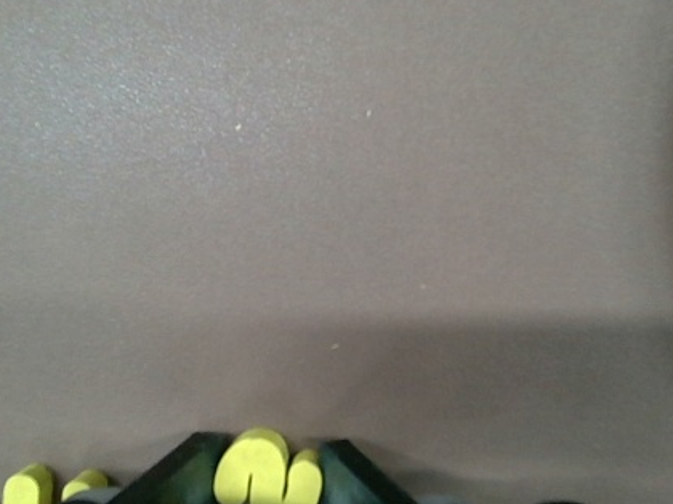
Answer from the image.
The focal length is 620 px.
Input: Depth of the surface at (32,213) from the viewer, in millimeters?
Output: 152 millimeters
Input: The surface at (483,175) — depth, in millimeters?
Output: 147 millimeters
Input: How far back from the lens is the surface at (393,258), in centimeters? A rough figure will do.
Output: 15 centimeters
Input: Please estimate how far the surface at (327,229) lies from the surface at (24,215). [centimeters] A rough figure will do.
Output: 8 centimeters
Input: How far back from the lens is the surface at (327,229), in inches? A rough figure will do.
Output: 6 inches
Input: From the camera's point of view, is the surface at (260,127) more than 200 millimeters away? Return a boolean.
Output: False
